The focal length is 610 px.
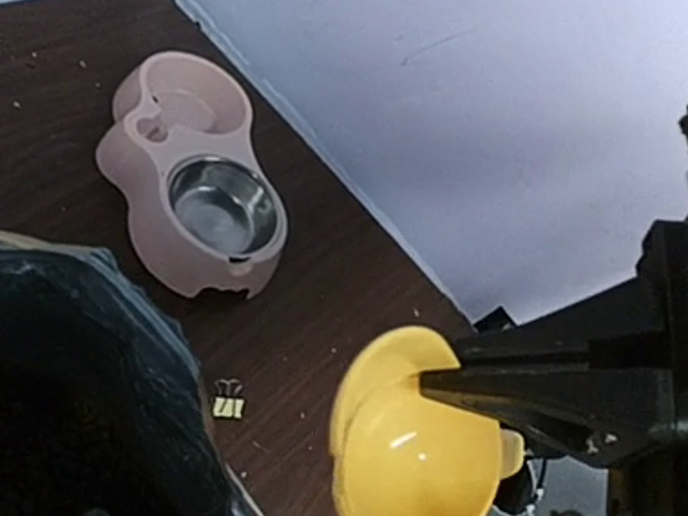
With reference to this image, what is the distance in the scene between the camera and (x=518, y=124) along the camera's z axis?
27.56 inches

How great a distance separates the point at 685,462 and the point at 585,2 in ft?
1.923

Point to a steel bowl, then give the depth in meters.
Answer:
[194,196], 0.595 meters

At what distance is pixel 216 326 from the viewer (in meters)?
0.550

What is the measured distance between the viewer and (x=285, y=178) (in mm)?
723

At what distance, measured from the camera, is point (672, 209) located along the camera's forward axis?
645mm

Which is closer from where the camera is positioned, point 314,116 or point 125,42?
point 125,42

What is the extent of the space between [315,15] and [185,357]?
698 mm

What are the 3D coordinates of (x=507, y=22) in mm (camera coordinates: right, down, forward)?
(192, -272, 656)

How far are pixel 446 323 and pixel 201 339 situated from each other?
330 millimetres

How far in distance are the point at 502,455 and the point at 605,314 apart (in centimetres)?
6.3

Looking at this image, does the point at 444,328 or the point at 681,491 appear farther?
the point at 444,328

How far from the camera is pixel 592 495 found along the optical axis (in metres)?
0.721

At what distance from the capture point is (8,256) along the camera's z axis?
162 mm

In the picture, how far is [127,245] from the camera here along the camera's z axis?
54.1 centimetres

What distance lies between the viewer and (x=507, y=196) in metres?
0.746

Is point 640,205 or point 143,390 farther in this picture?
point 640,205

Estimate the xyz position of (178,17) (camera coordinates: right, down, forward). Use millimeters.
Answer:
(-230, -334, 781)
